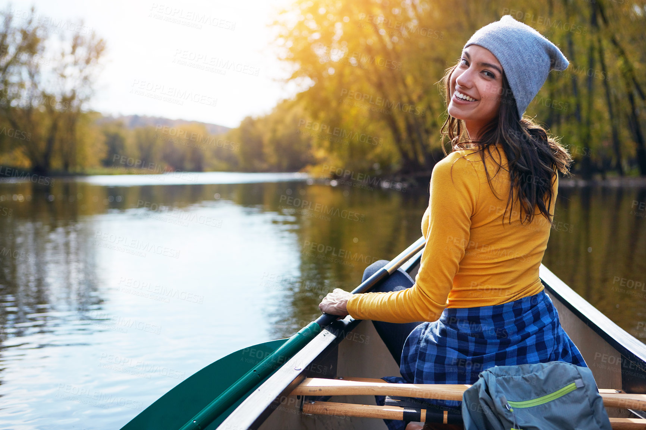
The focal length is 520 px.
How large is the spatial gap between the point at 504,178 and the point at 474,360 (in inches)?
22.4

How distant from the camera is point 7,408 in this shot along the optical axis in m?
3.11

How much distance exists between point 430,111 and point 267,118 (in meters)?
59.0

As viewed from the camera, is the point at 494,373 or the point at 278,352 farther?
the point at 278,352

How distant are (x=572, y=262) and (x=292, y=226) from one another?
17.6 ft

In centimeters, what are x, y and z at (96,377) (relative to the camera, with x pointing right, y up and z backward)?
(-155, -111, -357)

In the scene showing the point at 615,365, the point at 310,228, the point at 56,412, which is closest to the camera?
the point at 615,365

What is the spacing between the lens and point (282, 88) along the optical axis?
976 inches

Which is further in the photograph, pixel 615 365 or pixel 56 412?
pixel 56 412

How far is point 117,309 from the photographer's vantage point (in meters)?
5.06

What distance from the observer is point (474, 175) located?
1.42 metres

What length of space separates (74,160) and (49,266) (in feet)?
134

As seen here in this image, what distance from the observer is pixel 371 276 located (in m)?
2.48

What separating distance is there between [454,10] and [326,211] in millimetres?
10561

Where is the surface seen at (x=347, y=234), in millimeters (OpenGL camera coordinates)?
(435, -344, -9180)

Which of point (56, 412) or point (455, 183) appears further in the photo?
point (56, 412)

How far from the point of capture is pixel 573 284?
568 centimetres

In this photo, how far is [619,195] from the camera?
51.7 ft

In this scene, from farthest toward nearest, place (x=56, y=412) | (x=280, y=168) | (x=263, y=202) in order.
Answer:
(x=280, y=168) → (x=263, y=202) → (x=56, y=412)

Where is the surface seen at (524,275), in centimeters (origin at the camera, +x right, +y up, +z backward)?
(60, -18, -156)

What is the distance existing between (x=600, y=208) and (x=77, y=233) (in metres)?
11.3

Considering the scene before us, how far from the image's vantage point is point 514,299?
1.55 meters

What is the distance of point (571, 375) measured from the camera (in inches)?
55.2
